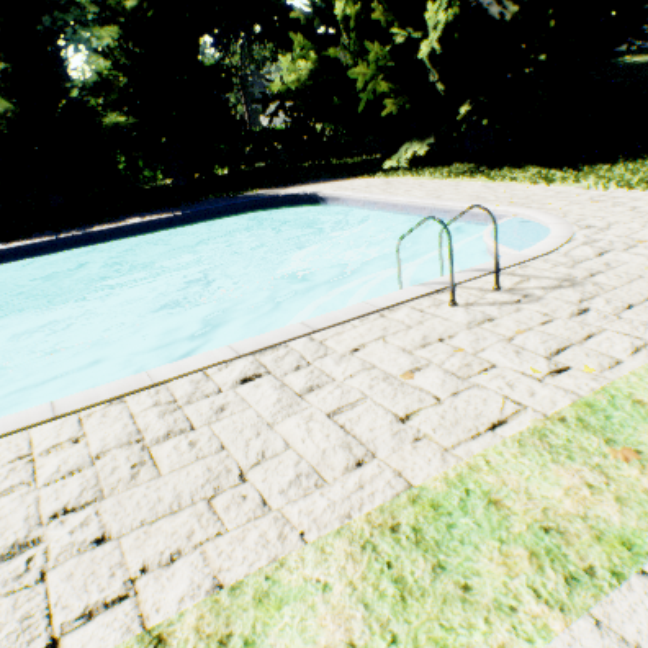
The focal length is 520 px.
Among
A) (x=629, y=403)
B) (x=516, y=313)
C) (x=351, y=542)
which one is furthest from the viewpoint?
(x=516, y=313)

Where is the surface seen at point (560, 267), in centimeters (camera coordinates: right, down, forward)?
(286, -72, 659)

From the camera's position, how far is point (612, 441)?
136 inches

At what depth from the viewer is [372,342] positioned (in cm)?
509

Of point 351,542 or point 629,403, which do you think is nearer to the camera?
point 351,542

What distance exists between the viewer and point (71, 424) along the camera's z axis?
419cm

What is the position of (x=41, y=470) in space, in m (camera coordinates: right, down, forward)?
(-1.98, 1.01, 3.66)

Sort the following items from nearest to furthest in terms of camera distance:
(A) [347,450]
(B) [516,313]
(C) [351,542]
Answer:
(C) [351,542]
(A) [347,450]
(B) [516,313]

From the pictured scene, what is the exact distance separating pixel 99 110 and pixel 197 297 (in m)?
10.8

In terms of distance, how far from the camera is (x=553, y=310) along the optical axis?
5400 mm

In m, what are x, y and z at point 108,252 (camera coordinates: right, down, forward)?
(-5.80, -1.93, 13.53)

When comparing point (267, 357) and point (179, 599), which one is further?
point (267, 357)

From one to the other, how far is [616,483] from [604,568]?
637mm

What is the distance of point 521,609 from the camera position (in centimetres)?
247

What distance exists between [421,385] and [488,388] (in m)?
0.49

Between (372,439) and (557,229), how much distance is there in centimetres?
591

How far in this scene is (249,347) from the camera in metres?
5.16

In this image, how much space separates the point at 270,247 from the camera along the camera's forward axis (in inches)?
626

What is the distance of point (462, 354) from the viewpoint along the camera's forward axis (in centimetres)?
470

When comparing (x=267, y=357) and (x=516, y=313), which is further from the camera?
(x=516, y=313)

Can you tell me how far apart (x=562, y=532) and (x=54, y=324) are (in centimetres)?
1338

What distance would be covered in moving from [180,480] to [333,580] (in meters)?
1.25

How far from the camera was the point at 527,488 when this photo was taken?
3.14 meters
